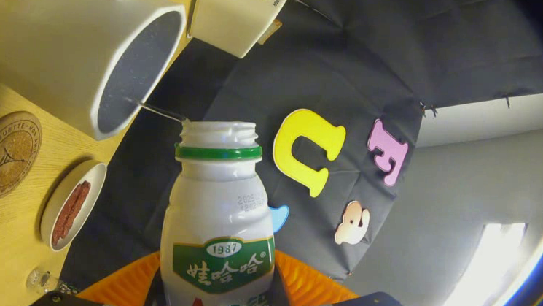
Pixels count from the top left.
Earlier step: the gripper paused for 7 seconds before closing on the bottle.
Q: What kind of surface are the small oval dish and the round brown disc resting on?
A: A light wood-coloured tabletop
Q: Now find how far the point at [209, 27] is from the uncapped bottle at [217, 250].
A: 0.500 meters
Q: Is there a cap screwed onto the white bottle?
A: No, the top of the white bottle is open.
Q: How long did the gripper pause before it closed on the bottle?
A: 7 seconds
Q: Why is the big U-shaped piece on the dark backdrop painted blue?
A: The U-shaped piece is actually yellow, not blue.
